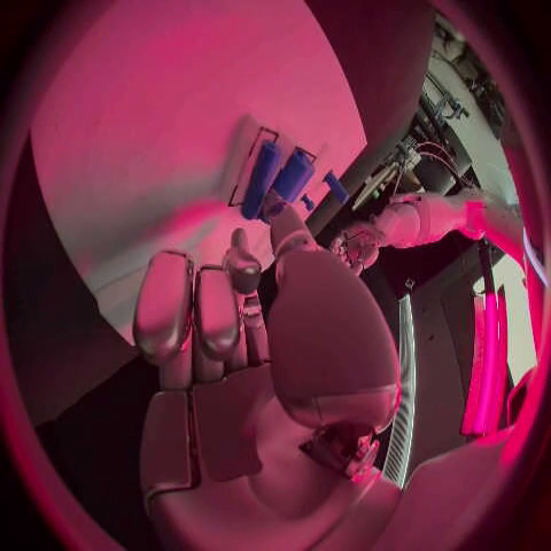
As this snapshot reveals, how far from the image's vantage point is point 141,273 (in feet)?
0.359

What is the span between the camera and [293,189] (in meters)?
0.125

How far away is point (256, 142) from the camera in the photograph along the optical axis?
0.086m

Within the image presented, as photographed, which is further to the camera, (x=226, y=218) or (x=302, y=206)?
(x=302, y=206)

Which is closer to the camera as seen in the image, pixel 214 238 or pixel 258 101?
pixel 258 101

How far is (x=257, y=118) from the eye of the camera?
0.273 ft

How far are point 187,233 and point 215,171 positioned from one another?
0.051 meters

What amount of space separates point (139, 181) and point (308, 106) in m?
0.127

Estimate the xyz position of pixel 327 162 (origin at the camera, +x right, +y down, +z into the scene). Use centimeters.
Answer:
(8.0, -12.8, 19.0)

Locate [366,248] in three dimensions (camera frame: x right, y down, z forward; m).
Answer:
(0.231, -0.051, 0.333)

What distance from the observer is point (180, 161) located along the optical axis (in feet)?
0.237

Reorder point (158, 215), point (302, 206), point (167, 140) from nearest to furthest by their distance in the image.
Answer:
point (167, 140)
point (158, 215)
point (302, 206)

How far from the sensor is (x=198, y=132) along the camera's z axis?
66mm

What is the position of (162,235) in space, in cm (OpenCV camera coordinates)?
(-8.4, -2.4, 10.2)

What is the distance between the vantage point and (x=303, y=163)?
10.8 centimetres

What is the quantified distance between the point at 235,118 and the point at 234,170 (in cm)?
3.3

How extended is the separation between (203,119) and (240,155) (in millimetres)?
36

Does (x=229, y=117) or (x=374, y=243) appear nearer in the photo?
(x=229, y=117)

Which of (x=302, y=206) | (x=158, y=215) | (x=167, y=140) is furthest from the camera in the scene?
(x=302, y=206)

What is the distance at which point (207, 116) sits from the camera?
0.204 feet

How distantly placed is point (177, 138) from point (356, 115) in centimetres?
20.0

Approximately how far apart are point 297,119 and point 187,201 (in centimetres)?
10.2

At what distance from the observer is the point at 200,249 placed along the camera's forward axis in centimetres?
15.3
